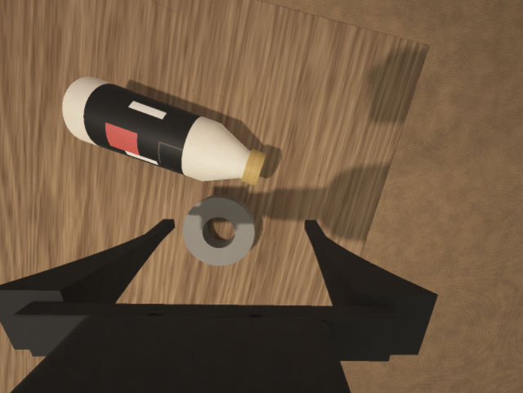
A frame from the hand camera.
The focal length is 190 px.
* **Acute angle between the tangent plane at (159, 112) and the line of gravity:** 51 deg
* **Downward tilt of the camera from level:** 80 deg
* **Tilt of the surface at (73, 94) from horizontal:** 16 deg
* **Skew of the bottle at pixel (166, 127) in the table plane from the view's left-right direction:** 19 deg
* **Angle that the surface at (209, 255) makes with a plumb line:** 90 deg
